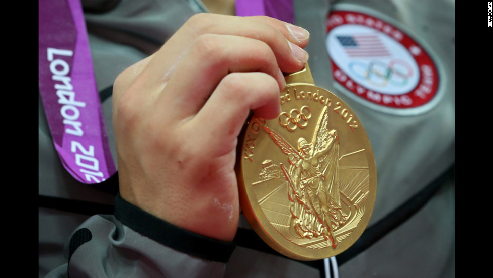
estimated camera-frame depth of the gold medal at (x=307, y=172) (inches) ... 10.5
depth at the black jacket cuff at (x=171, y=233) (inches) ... 9.6
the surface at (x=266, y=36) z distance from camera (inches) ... 9.7
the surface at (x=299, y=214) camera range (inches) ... 10.3
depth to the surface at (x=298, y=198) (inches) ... 10.3
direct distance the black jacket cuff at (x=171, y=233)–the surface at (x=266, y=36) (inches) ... 3.9
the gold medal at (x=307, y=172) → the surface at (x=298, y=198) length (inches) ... 0.5
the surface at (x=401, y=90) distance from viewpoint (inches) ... 14.7
